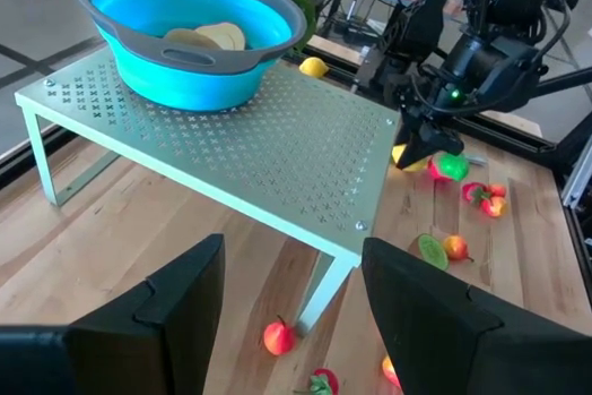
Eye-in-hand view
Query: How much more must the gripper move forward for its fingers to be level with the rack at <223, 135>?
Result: About 23.0 centimetres.
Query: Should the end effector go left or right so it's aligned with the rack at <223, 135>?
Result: Easy: left.
